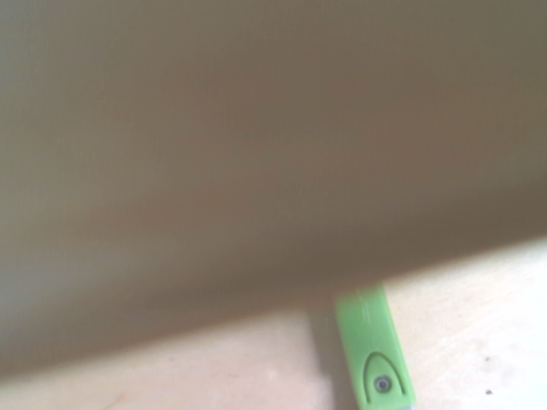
1. What's the distance to pixel (123,405) from the camera position (cm)?
approx. 20.6 cm
2. How far is pixel (415,339) located from pixel (283,408) (cm)?
approx. 5.5 cm
3. What's the range from the camera to pixel (283,408) (cm)?
approx. 20.5 cm
4. Based on this photo, what's the distance between pixel (123,405) and pixel (509,291) (cm)?
approx. 14.8 cm
5. Report the depth value at pixel (415,339). Use cm.
approx. 21.1 cm
6. In this picture, how far from the camera is pixel (538,334) (cm)?
approx. 21.1 cm
